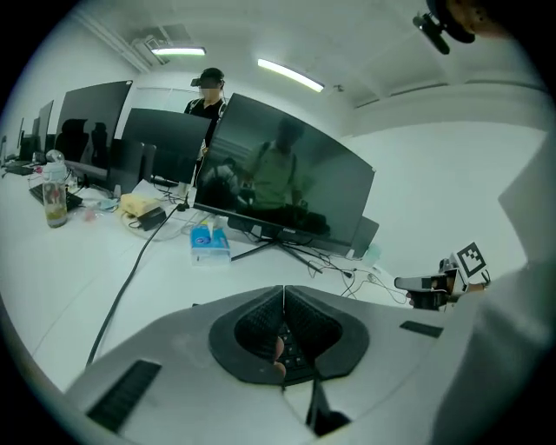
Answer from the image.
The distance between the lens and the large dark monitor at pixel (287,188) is 39.1 cm.
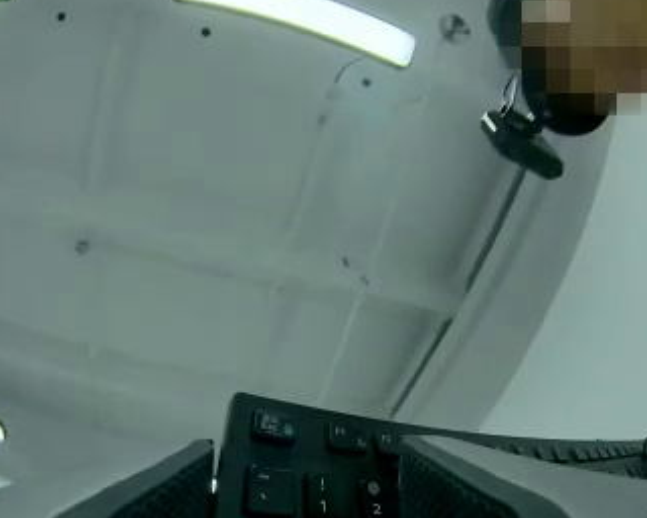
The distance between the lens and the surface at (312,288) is 229.1 cm.
